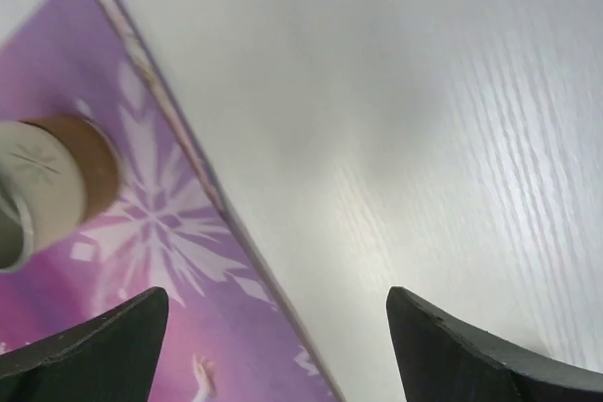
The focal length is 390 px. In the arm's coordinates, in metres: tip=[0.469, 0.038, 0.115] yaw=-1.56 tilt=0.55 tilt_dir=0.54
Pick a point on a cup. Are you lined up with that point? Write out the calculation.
Cup: at (29, 188)
Where the gripper would land: (324, 216)
Error right in the image ~ -0.130 m
Error up in the image ~ 0.025 m
Image right, in the arm's axes = (cos(yaw), sin(yaw)) = (cos(-1.56), sin(-1.56)) = (0.011, -1.000)
Image up, in the arm's axes = (-sin(yaw), cos(yaw)) = (1.000, 0.011)
Move = error right * image right + error up * image up = -0.130 * (0.011, -1.000) + 0.025 * (1.000, 0.011) = (0.024, 0.130) m
New position = tip + move = (0.469, 0.038) + (0.024, 0.130) = (0.493, 0.168) m
Length of the move = sqrt(0.024**2 + 0.130**2) = 0.132 m
Lined up (within 0.02 m)? 0.132 >= 0.02, so no
